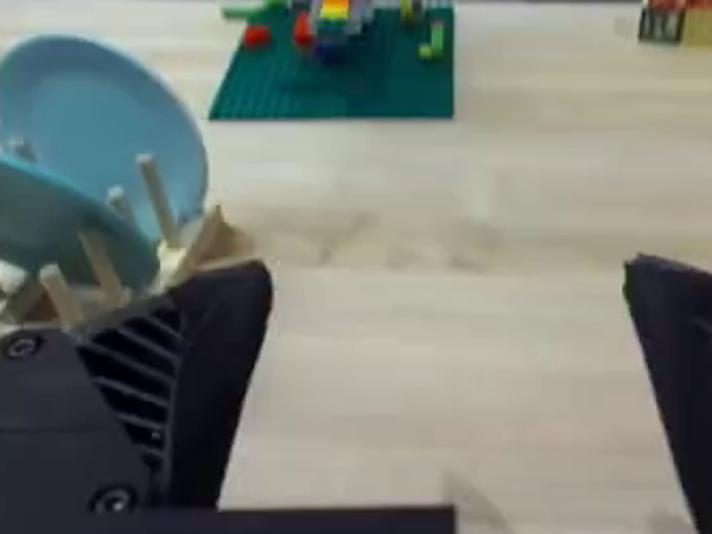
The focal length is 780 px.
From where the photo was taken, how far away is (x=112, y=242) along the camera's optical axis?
342 mm

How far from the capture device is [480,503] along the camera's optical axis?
12.12 inches

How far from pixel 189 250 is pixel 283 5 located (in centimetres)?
29.2

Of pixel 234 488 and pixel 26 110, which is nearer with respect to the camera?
pixel 234 488

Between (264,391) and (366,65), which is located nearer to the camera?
(264,391)

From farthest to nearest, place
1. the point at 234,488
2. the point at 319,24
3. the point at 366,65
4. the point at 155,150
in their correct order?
the point at 366,65
the point at 319,24
the point at 155,150
the point at 234,488

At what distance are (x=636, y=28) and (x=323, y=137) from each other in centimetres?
26.0

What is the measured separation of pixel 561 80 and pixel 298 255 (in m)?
0.233

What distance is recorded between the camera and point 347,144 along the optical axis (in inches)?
19.14

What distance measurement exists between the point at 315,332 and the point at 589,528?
0.500 ft

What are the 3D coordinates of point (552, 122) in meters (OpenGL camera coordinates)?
(0.125, 0.092, -0.485)

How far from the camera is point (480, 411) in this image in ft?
1.105

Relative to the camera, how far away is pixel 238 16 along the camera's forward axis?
62.0cm

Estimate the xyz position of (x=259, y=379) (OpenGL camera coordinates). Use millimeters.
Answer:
(-42, -50, -362)

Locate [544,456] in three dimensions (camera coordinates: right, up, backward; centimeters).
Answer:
(7.7, -7.7, -31.8)

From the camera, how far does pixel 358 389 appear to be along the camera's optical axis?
352 mm

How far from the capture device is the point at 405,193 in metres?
0.447

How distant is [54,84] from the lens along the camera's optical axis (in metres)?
0.375

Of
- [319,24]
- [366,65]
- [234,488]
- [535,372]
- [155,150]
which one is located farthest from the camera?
[366,65]

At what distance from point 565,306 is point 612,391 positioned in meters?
0.052

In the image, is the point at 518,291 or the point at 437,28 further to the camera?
the point at 437,28

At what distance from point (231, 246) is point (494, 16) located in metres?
0.304

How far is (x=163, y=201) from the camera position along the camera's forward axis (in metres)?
0.385
